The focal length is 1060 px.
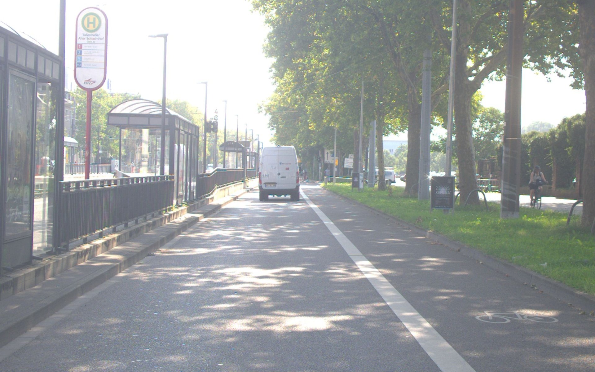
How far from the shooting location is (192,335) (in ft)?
31.0

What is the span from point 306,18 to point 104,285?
937 inches

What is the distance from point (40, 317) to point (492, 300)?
495 centimetres

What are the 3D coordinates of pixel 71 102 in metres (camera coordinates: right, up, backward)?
(-3.12, 1.11, -14.81)

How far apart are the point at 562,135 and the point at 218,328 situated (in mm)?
51453

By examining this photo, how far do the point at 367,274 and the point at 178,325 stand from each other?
5.25 meters

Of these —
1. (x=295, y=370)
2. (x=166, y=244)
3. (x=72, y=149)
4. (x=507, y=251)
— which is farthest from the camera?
(x=166, y=244)

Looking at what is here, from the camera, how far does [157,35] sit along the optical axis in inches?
1092

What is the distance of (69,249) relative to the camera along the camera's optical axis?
1393cm

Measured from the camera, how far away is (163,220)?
931 inches

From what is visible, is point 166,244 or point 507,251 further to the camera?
point 166,244

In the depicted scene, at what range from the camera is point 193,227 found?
25195mm

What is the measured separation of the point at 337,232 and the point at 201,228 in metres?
3.54

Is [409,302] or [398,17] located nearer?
[409,302]

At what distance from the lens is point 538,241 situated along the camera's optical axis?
18.7 meters

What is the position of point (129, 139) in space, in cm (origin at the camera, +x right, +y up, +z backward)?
(-452, 116, -2890)

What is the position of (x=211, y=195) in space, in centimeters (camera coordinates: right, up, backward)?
(-313, -48, -3964)

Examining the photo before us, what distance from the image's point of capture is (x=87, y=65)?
1770cm

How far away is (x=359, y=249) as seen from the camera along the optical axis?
19.2 m

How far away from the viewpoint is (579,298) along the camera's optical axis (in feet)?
38.5

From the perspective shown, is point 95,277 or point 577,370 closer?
point 577,370

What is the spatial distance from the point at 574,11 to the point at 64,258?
2863 centimetres

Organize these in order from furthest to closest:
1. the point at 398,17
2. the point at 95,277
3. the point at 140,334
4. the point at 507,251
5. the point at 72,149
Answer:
the point at 398,17, the point at 507,251, the point at 72,149, the point at 95,277, the point at 140,334
